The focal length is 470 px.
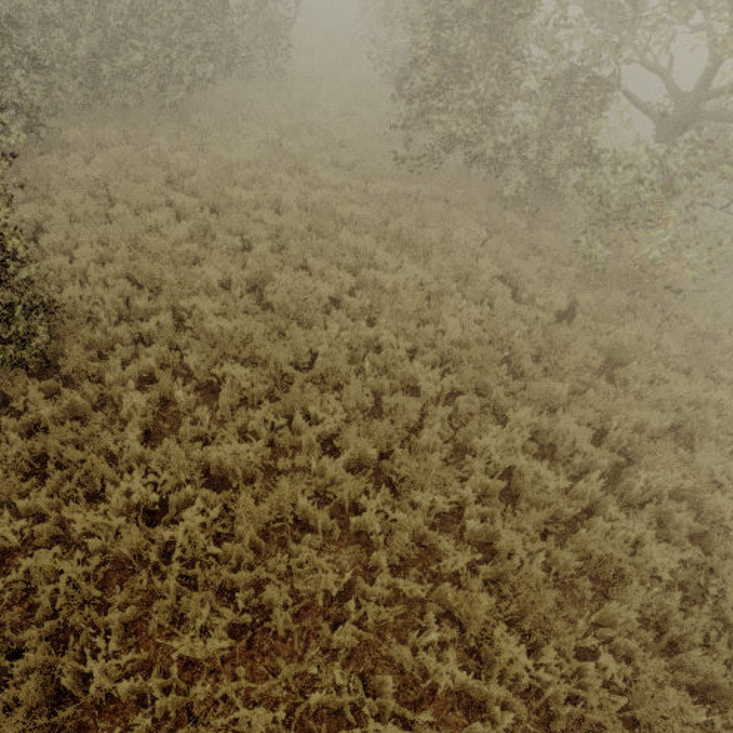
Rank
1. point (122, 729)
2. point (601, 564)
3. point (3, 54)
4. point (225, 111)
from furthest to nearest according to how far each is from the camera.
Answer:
point (225, 111) → point (3, 54) → point (601, 564) → point (122, 729)

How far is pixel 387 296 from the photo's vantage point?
8132 mm

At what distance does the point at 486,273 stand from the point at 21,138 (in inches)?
291

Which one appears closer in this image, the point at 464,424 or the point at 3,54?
the point at 464,424

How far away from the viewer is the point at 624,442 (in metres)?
6.76

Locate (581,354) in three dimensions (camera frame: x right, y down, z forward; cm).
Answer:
(313, -18, 721)

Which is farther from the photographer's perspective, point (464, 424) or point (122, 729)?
point (464, 424)

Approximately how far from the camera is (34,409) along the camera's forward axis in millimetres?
5432

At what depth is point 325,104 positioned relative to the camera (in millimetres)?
14854

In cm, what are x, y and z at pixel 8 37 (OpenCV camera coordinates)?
(-656, -602, 819)

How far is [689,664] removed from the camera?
4786 millimetres

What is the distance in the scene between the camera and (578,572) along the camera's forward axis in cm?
551

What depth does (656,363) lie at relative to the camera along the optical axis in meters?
8.15

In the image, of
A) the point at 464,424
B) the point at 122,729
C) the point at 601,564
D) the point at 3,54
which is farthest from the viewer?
the point at 3,54

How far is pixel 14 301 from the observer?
4773mm

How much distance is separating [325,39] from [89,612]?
24659 mm

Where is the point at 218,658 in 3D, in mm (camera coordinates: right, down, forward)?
(-1335, 2603, 4177)

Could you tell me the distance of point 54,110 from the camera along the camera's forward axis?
1135 cm

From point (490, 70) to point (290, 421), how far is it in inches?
342

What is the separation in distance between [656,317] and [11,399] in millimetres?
10175

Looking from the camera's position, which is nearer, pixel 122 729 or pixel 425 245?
pixel 122 729

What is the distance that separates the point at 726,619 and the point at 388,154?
11707 millimetres

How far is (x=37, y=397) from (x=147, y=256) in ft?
10.4
